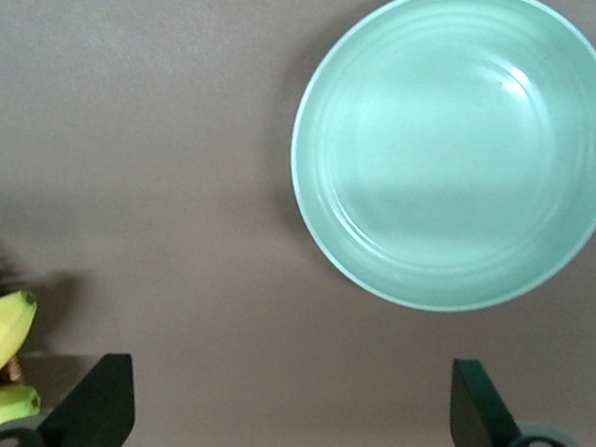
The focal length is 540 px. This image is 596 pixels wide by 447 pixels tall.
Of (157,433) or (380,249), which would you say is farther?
(157,433)

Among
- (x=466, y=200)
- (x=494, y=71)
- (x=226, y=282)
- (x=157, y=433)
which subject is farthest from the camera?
(x=157, y=433)

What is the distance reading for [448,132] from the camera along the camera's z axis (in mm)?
336

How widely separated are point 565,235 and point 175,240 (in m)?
0.26

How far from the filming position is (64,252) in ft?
1.21

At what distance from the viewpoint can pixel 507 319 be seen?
378 millimetres

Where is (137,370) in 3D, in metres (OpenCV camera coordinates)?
(-0.113, 0.104, 0.397)

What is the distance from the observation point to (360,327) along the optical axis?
382 mm

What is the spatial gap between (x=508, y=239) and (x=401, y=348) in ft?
0.35

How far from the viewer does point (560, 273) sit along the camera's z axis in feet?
1.20

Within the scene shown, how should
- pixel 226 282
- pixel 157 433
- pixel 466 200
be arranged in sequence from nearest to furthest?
pixel 466 200
pixel 226 282
pixel 157 433

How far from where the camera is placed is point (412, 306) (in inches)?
13.71

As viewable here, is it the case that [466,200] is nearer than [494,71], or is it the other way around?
[494,71]

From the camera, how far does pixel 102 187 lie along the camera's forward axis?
0.35m

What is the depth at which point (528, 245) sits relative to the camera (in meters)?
0.35

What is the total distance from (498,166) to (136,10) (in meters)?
0.24

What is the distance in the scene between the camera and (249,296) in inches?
14.85

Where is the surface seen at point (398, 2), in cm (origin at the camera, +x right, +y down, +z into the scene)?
(5.6, -12.4, 29.2)

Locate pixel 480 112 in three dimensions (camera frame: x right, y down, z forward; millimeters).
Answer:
(115, -70, 331)

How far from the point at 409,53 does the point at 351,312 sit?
177mm

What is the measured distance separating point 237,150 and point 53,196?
12.4 cm

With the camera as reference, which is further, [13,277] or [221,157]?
[13,277]

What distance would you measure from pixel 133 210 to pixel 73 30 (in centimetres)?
11.7
